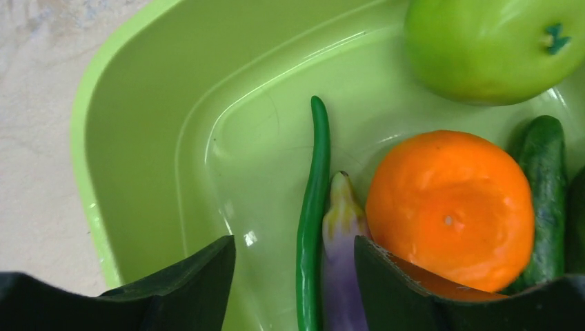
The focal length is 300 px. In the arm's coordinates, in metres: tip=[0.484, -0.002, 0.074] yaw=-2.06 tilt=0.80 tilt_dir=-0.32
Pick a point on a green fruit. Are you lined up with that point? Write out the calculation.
Green fruit: pixel (494, 49)
Where the gripper would land if it went straight down: (302, 232)
Offset right in the image ≈ 0.086 m
Offset up in the image ≈ 0.083 m
Image right, in the arm's axes = (cos(yaw), sin(yaw)) = (cos(-2.06), sin(-2.06)) = (-0.470, -0.883)
Image up, in the arm's axes = (-sin(yaw), cos(yaw)) = (0.883, -0.470)
Move = offset right × image right + offset up × image up = 0.086 × (-0.470, -0.883) + 0.083 × (0.883, -0.470) = (0.033, -0.115) m
New position = tip + move = (0.484, -0.002) + (0.033, -0.115) = (0.517, -0.117) m
Distance to move = √(0.033² + (-0.115)²) = 0.120 m
Lined up (within 0.02 m)? 0.120 ≥ 0.02, so no
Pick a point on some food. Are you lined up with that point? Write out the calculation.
Food: pixel (344, 220)
Where the gripper would land if it went straight down: (302, 232)
Offset right in the image ≈ 0.024 m
Offset up in the image ≈ 0.008 m
Image right, in the arm's axes = (cos(yaw), sin(yaw)) = (cos(-2.06), sin(-2.06)) = (-0.470, -0.883)
Image up, in the arm's axes = (-sin(yaw), cos(yaw)) = (0.883, -0.470)
Move = offset right × image right + offset up × image up = 0.024 × (-0.470, -0.883) + 0.008 × (0.883, -0.470) = (-0.004, -0.025) m
New position = tip + move = (0.484, -0.002) + (-0.004, -0.025) = (0.480, -0.027) m
Distance to move = √((-0.004)² + (-0.025)²) = 0.025 m
Lined up (within 0.02 m)? 0.025 ≥ 0.02, so no
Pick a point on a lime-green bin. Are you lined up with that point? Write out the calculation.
Lime-green bin: pixel (205, 74)
Where the gripper would land if it went straight down: (302, 232)
Offset right in the image ≈ -0.055 m
Offset up in the image ≈ 0.093 m
Image right, in the arm's axes = (cos(yaw), sin(yaw)) = (cos(-2.06), sin(-2.06)) = (-0.470, -0.883)
Image up, in the arm's axes = (-sin(yaw), cos(yaw)) = (0.883, -0.470)
Move = offset right × image right + offset up × image up = -0.055 × (-0.470, -0.883) + 0.093 × (0.883, -0.470) = (0.108, 0.005) m
New position = tip + move = (0.484, -0.002) + (0.108, 0.005) = (0.592, 0.003) m
Distance to move = √(0.108² + 0.005²) = 0.108 m
Lined up (within 0.02 m)? 0.108 ≥ 0.02, so no
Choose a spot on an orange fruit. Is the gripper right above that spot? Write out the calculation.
Orange fruit: pixel (450, 213)
Where the gripper would land if it went straight down: (302, 232)
Offset right in the image ≈ 0.071 m
Offset up in the image ≈ 0.015 m
Image right, in the arm's axes = (cos(yaw), sin(yaw)) = (cos(-2.06), sin(-2.06)) = (-0.470, -0.883)
Image up, in the arm's axes = (-sin(yaw), cos(yaw)) = (0.883, -0.470)
Move = offset right × image right + offset up × image up = 0.071 × (-0.470, -0.883) + 0.015 × (0.883, -0.470) = (-0.020, -0.070) m
New position = tip + move = (0.484, -0.002) + (-0.020, -0.070) = (0.464, -0.072) m
Distance to move = √((-0.020)² + (-0.070)²) = 0.073 m
Lined up (within 0.02 m)? 0.073 ≥ 0.02, so no
